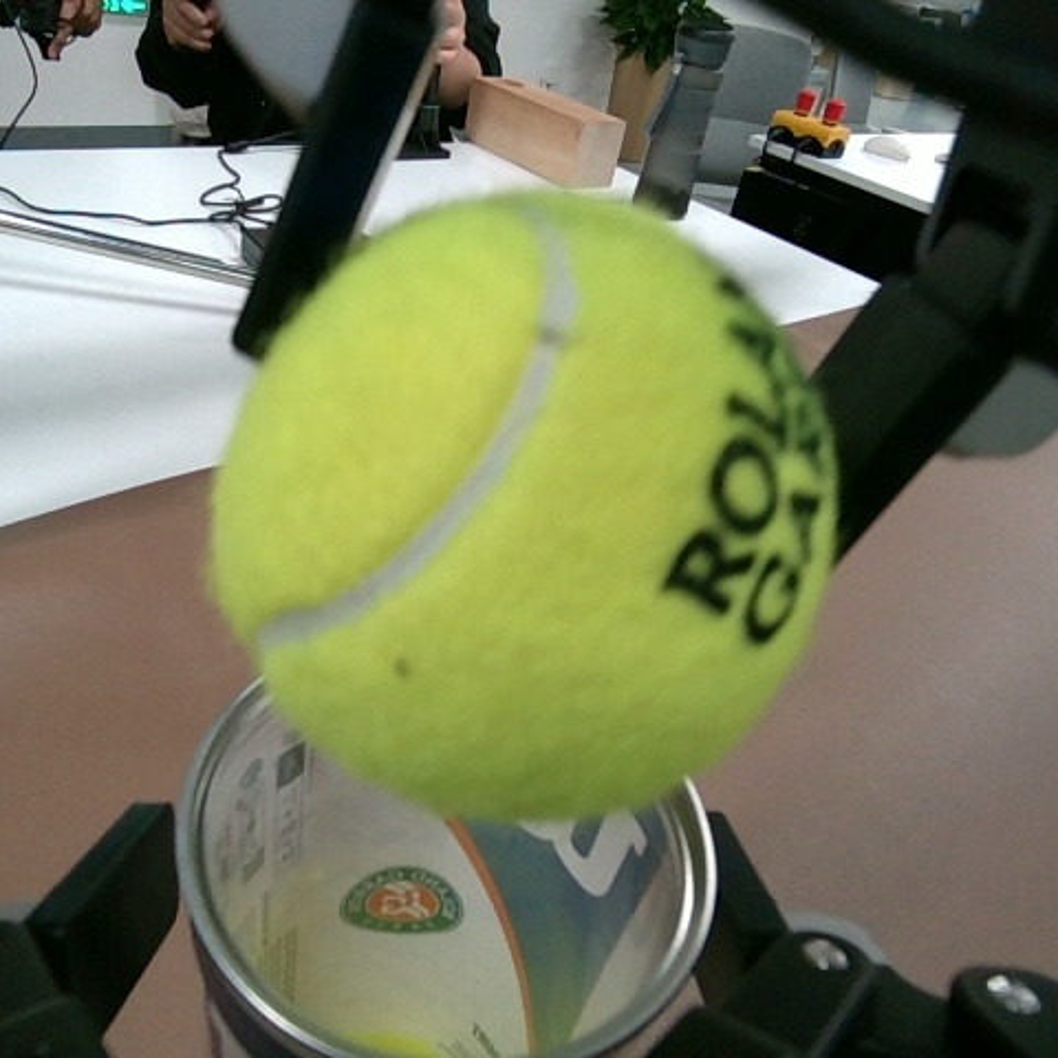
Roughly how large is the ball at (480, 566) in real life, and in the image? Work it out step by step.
Real span ≈ 6.7 cm
Edge pixels: (320, 748), (736, 280)
Span in pixels = √((736 - 320)² + (748 - 280)²) = 626 px
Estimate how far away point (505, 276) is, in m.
0.082
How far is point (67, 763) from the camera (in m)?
0.346
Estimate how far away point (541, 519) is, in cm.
7.9
